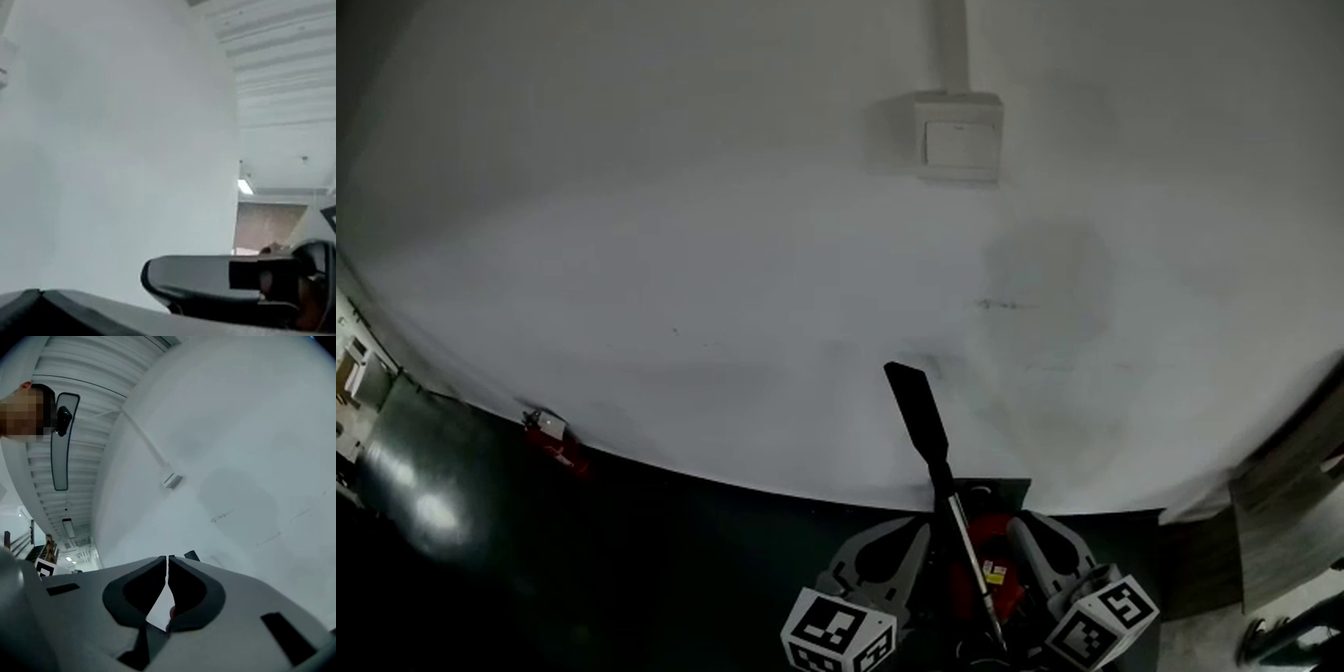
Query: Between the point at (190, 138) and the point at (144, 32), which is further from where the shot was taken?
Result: The point at (190, 138).
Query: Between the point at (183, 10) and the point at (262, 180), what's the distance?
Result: Approx. 5.579 m.
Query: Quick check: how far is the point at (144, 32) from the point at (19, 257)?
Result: Approx. 0.874 m.
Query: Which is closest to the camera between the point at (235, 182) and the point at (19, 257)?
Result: The point at (19, 257).
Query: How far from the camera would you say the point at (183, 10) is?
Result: Approx. 1.377 m.
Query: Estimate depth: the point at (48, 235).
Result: Approx. 0.440 m.
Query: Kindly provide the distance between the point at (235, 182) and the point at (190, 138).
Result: Approx. 1.087 m.
